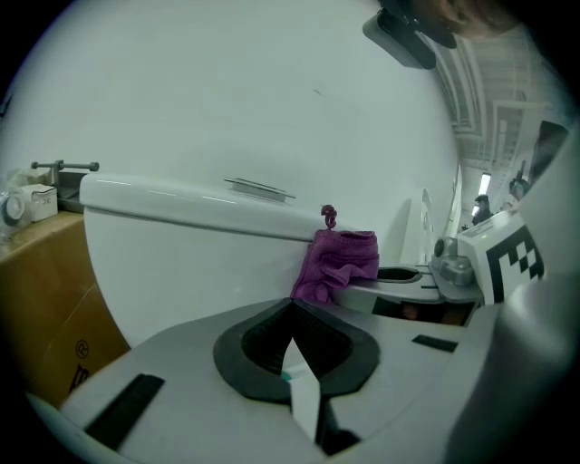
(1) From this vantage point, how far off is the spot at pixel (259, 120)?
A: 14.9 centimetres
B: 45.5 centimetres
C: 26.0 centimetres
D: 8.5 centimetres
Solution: C: 26.0 centimetres
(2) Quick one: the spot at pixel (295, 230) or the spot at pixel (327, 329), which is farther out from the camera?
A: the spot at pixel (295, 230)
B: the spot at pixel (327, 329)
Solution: A: the spot at pixel (295, 230)
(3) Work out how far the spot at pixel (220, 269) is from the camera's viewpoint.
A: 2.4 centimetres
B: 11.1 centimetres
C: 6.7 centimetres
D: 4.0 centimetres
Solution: B: 11.1 centimetres
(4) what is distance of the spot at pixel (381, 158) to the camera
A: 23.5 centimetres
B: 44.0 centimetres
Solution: B: 44.0 centimetres
